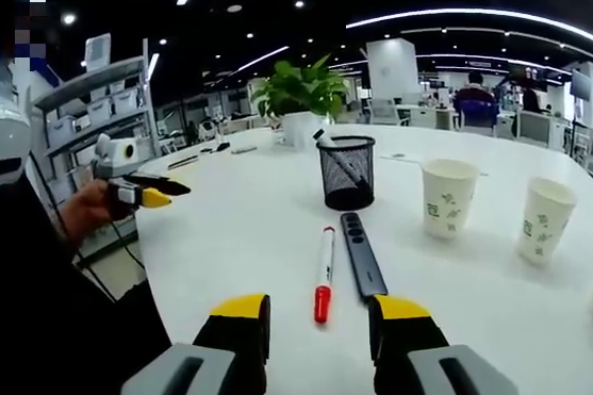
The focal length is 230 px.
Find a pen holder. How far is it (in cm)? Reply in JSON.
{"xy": [345, 162], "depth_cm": 30.6}
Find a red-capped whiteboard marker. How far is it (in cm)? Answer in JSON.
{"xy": [324, 290], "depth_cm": 18.1}
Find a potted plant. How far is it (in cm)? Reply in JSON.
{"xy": [300, 96], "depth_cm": 71.2}
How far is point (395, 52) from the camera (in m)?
4.267
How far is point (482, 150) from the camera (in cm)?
56.8
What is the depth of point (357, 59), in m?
4.930
